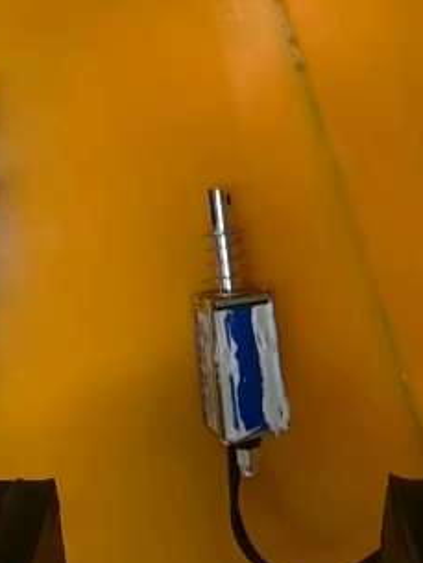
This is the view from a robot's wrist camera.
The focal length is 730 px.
### Estimate the camera's range to pixel [71, 56]. Give it in inches. Leave out the unit.
6.1

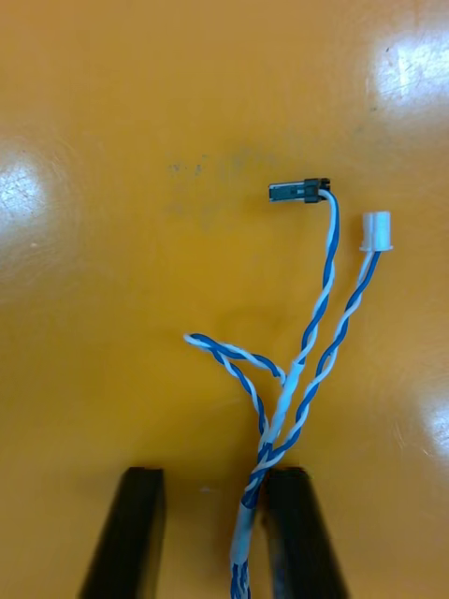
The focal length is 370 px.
### Estimate the camera's range to pixel [198, 344]. Give it in inches. Leave out the unit.
3.5

